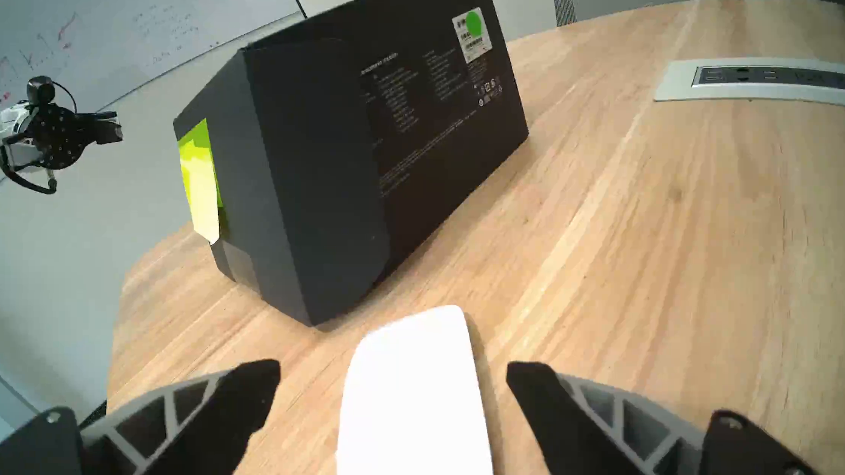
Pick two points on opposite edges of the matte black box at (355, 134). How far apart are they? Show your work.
Actual size ≈ 15.2 cm
Endpoints: (311, 17), (403, 259)
Size in pixels = √((403 - 311)² + (259 - 17)²) = 259 px
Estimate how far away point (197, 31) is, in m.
1.71
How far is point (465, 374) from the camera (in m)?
0.14
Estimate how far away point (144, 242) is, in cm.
173.1
